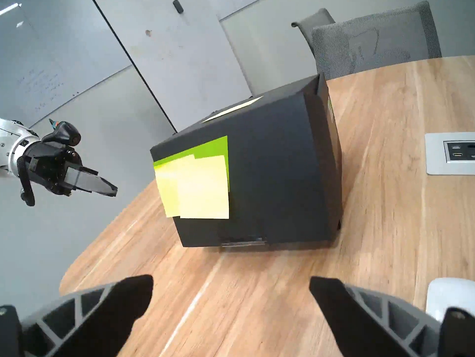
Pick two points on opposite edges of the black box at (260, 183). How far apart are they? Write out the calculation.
True size ≈ 16.3 cm
Edges: (235, 110), (280, 242)
Size in pixels = √((280 − 235)² + (242 − 110)²) = 139 px
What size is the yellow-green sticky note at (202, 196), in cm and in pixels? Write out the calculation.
True size ≈ 7.6 cm
Edges: (200, 158), (204, 218)
Size in pixels = √((204 − 200)² + (218 − 158)²) = 60 px
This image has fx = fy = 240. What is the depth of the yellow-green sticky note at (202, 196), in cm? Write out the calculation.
Depth = focal length × true size / size in pixels = 240 × 7.6 / 60 = 30.4 cm
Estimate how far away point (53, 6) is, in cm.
138.4
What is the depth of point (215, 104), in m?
2.31
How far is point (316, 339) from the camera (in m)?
0.23
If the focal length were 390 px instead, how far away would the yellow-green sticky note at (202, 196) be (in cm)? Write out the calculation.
Depth = focal length × true size / size in pixels = 390 × 7.6 / 60 = 49.4 cm
